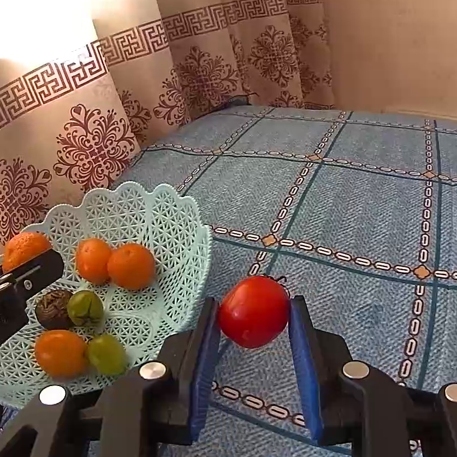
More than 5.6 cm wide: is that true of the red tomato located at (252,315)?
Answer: no
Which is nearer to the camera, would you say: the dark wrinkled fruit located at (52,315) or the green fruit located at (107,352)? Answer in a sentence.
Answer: Checking the dark wrinkled fruit located at (52,315) against the green fruit located at (107,352), the one with less depth is the green fruit.
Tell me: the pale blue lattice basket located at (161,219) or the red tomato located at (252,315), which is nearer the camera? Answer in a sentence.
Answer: Comparing the pale blue lattice basket located at (161,219) and the red tomato located at (252,315), the smaller distance from the camera belongs to the red tomato.
